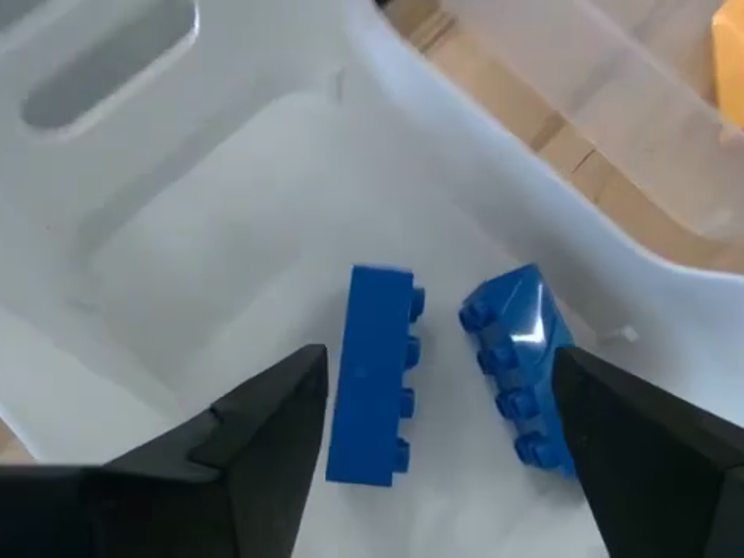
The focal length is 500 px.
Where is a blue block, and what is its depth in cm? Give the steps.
Location: (380, 347)
Endpoints: (365, 483), (392, 270)
Apparent size = sqrt((392 - 365)**2 + (483 - 270)**2) = 215 px
Actual size ~ 6.4 cm
Depth = focal length * actual size / apparent size = 500 * 6.4 / 215 = 14.9 cm
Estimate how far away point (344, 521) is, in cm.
16.9
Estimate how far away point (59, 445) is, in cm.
10.2
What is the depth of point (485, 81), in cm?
21.7
